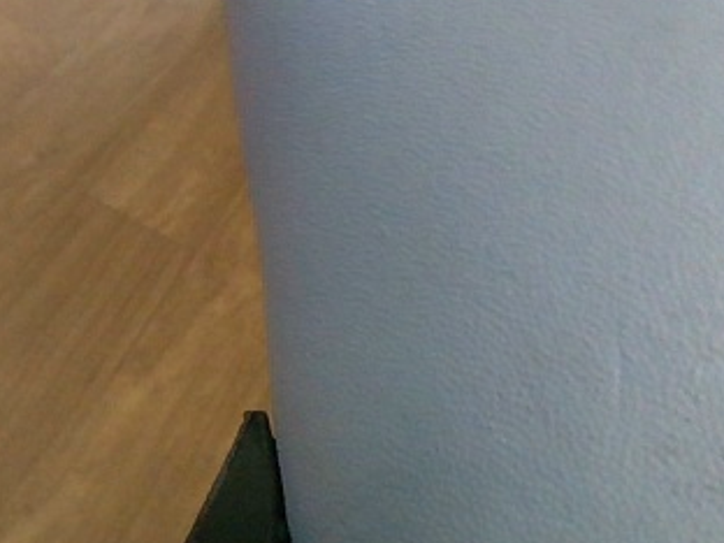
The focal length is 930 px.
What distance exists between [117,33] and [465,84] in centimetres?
91.3

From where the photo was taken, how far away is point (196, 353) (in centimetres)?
70.4

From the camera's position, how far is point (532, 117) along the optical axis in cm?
8.0

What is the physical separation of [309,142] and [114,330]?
62.9 cm

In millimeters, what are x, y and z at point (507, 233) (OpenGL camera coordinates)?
(11, 3, -77)

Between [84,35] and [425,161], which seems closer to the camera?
[425,161]

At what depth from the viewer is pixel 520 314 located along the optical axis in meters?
0.075

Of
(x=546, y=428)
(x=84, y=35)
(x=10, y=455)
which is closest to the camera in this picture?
(x=546, y=428)

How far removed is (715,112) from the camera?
7.7 centimetres

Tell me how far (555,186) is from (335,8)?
29 mm

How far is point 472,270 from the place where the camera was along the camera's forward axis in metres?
0.077

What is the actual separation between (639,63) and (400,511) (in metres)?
0.042

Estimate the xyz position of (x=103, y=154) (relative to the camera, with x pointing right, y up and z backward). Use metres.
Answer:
(-0.232, 0.105, -0.807)

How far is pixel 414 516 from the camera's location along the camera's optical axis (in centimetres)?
7.5

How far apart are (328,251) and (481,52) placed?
22mm

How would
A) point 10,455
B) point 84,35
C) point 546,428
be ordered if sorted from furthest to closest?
point 84,35 → point 10,455 → point 546,428

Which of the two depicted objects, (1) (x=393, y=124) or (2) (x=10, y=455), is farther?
(2) (x=10, y=455)

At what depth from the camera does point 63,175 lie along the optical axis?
0.771 metres

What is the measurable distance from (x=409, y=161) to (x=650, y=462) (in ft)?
0.101

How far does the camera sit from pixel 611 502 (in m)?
0.070

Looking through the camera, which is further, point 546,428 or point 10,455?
point 10,455

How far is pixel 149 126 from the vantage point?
85.6cm

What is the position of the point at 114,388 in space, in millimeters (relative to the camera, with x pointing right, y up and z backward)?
(-178, -85, -652)
